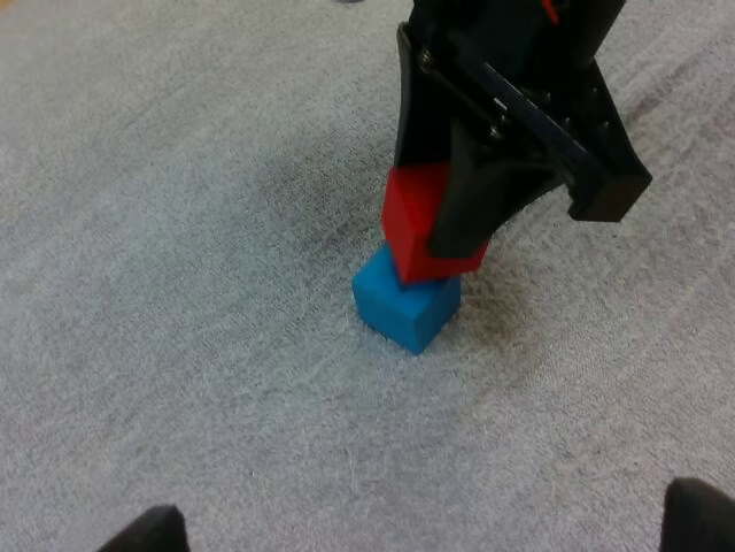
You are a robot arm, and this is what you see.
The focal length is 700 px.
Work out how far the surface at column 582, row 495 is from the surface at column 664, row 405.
60 millimetres
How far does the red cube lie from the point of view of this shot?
306 millimetres
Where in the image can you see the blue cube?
column 402, row 306
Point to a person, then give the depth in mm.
No person in this image
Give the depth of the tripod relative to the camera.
Not in frame
